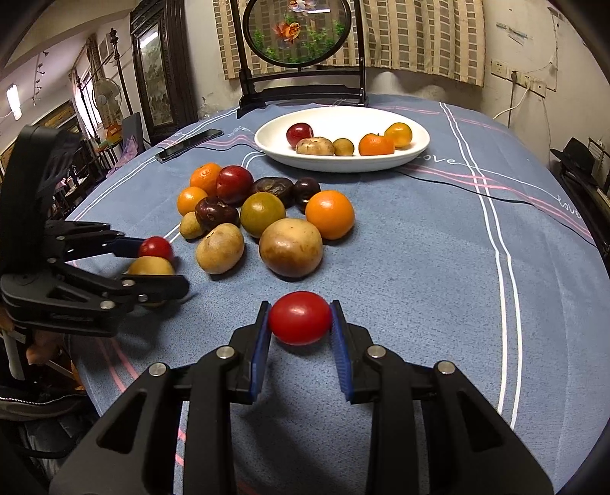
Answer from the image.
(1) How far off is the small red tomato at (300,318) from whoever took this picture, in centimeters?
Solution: 10.1 centimeters.
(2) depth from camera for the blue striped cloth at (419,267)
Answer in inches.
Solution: 6.1 inches.
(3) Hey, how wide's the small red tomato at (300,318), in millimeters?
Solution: 30 millimeters.
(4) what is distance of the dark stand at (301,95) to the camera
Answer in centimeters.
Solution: 55.0 centimeters.
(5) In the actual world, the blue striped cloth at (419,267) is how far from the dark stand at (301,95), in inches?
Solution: 23.4 inches.
